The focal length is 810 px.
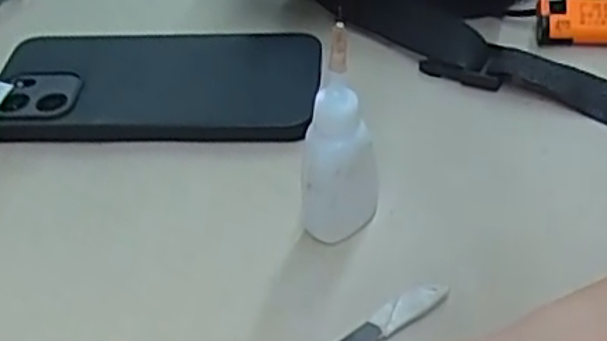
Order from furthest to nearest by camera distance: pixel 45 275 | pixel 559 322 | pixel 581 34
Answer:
pixel 581 34, pixel 45 275, pixel 559 322

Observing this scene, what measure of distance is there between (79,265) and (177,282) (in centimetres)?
4.3

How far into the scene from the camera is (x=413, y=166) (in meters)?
0.360

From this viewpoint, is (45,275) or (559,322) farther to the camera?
(45,275)

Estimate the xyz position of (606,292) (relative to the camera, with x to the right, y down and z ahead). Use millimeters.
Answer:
(85, 34, 225)

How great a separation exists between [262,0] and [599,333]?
316mm

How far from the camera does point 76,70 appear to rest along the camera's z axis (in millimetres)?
419

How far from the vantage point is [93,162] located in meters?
0.382

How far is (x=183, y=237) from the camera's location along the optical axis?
1.121ft

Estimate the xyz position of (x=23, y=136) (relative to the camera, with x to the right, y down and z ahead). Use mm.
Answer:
(-135, -16, 394)

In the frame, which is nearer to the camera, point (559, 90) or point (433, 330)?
point (433, 330)

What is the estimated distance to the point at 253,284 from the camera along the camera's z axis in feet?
1.045

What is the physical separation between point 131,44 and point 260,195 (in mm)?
136

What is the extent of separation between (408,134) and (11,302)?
186mm

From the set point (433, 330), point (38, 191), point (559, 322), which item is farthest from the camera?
point (38, 191)

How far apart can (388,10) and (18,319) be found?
0.779ft

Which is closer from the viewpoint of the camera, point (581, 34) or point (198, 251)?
point (198, 251)

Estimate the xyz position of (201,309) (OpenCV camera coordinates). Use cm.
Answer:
(-3.9, 5.3, 31.2)

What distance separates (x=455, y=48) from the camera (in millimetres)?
404

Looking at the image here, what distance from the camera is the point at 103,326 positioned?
0.307m

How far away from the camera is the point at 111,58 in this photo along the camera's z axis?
1.405 ft

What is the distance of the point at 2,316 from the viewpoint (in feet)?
1.025

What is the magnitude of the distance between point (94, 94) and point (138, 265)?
0.368 feet
